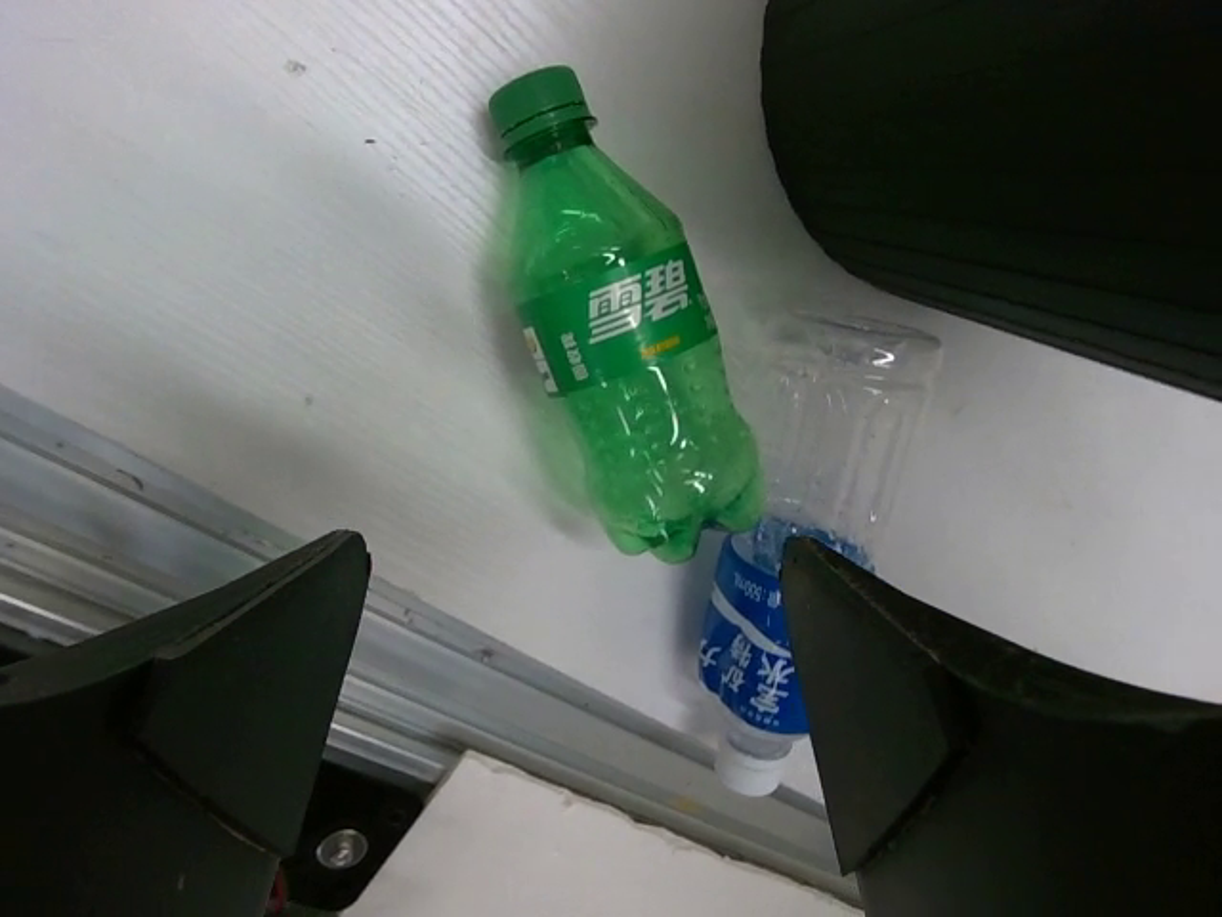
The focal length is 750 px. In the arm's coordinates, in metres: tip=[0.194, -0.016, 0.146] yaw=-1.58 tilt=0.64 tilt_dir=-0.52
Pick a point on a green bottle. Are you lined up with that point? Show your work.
Green bottle: pixel (604, 281)
Where the gripper would land, going straight down: (454, 394)
Error right in the picture ≈ 0.038 m
Error up in the picture ≈ 0.043 m
Picture right, in the arm's axes = (cos(yaw), sin(yaw)) = (cos(-1.58), sin(-1.58)) = (-0.009, -1.000)
Picture up, in the arm's axes = (-sin(yaw), cos(yaw)) = (1.000, -0.009)
Move = error right × picture right + error up × picture up = 0.038 × (-0.009, -1.000) + 0.043 × (1.000, -0.009) = (0.043, -0.038) m
Goal = tip + move = (0.194, -0.016) + (0.043, -0.038) = (0.237, -0.054) m
Distance to move = √(0.043² + (-0.038)²) = 0.057 m
Lined up (within 0.02 m)? 0.057 ≥ 0.02, so no
